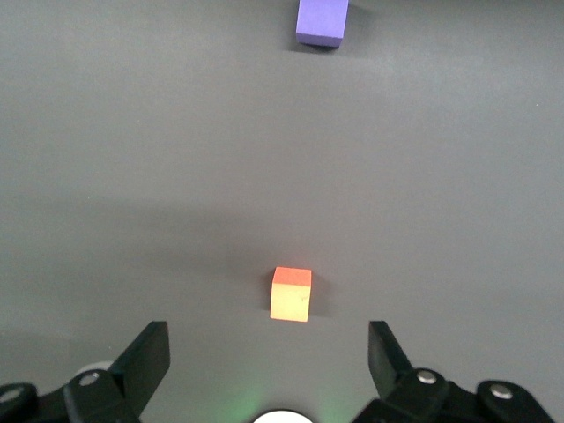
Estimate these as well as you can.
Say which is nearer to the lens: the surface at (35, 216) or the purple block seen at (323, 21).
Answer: the purple block seen at (323, 21)
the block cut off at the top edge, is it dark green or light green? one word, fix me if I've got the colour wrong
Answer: Purple
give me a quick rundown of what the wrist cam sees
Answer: Two blocks sit on a plain grey surface: an orange one nearer the gripper and a purple one cut off by the top edge. Two black gripper fingers come in from the bottom corners, with a bright white round shape between them at the bottom edge.
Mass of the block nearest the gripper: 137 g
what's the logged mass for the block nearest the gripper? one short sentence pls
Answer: Its logged mass is 137 g.
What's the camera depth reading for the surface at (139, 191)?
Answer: about 56.9 centimeters
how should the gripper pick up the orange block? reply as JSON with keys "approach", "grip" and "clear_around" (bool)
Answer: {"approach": "centre the block between the two fingers before closing", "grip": "close gently on two opposite flat sides", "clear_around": true}
